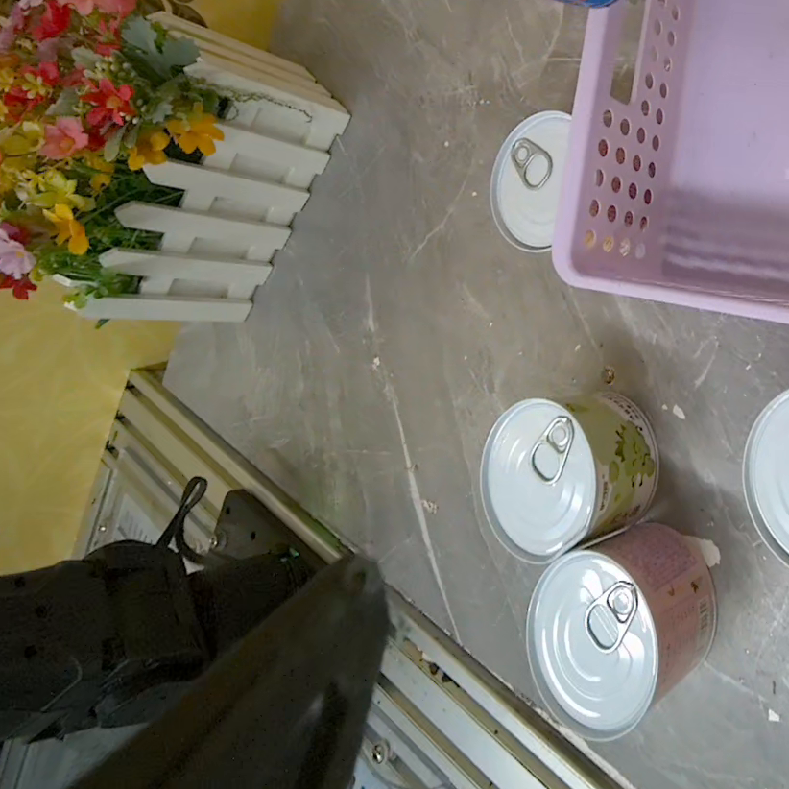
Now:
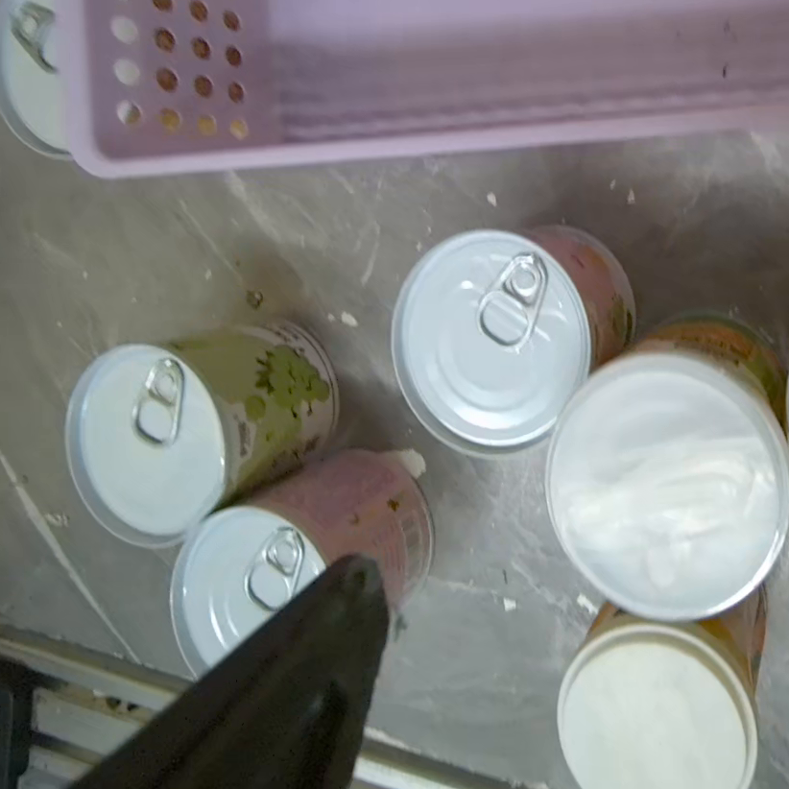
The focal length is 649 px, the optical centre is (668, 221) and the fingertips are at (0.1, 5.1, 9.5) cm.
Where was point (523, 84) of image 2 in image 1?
out of view
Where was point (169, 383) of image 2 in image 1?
[562, 435]
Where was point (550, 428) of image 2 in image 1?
out of view
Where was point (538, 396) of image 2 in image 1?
out of view
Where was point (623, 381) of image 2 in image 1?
out of view
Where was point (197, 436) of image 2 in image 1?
[574, 483]
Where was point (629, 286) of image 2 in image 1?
out of view
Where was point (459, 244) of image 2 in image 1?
out of view
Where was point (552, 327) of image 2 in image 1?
out of view
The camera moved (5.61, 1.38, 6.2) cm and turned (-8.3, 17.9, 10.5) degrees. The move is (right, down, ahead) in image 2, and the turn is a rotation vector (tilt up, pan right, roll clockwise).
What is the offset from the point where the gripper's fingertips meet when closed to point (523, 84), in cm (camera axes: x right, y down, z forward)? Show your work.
Same point in image 1: out of view, so can't triangulate
Depth ≈ 29.1 cm
Right of the camera ≈ -6.5 cm
Down from the camera ≈ -5.7 cm
From the fingertips = (right, down, depth) − fingertips = (-6.5, -5.7, 29.1) − (0.1, 5.1, 9.5) = (-6.6, -10.8, 19.6) cm
Between the fingers? no
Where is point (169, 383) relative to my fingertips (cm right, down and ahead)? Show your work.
Same point in image 1: (562, 435)
Lens distortion: small
With the camera's turn undone = (562, 435) rotated by (8.3, -17.9, -10.5) degrees = (382, 386)
Shift in x = 382 − 169 = 213 px
Pixels from centre = 382 − 668 = -286 px
Depth = (focal length × move right − pixels from centre × move ahead) ÷ shift = (649 × 5.61 − (-286) × 6.2) ÷ 213 = (3640.89 − (-1773.2)) ÷ 213 = 5414.09 ÷ 213 = 25.4 cm
Right of the camera ≈ -19.7 cm
Down from the camera ≈ 5.9 cm
From the fingertips = (right, down, depth) − fingertips = (-19.7, 5.9, 25.4) − (0.1, 5.1, 9.5) = (-19.8, 0.8, 15.9) cm
Between the fingers? no
